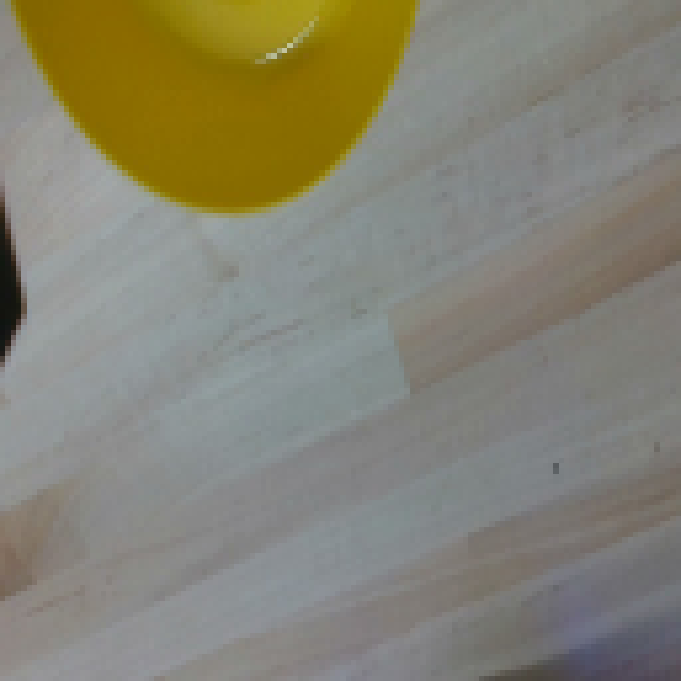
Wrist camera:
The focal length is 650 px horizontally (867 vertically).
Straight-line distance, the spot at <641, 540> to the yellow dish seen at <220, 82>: 0.24 m.
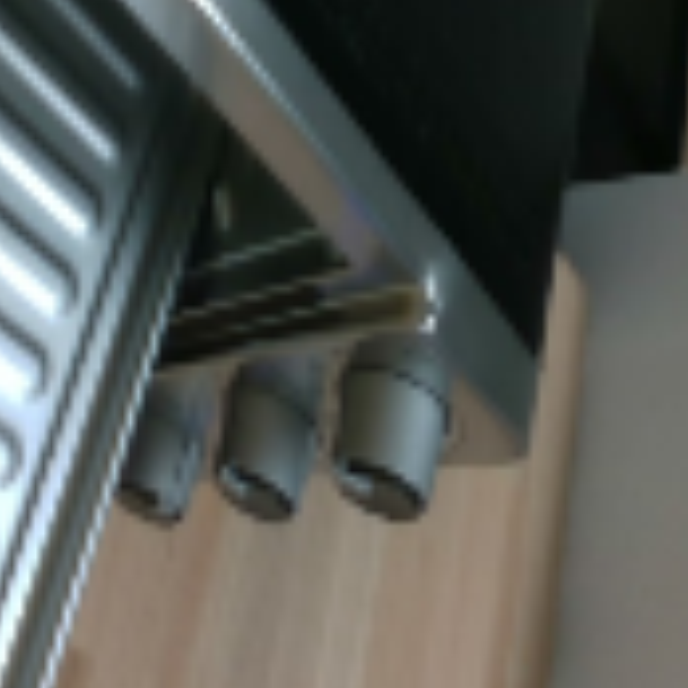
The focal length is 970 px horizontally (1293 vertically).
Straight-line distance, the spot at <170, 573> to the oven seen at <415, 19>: 0.25 m.
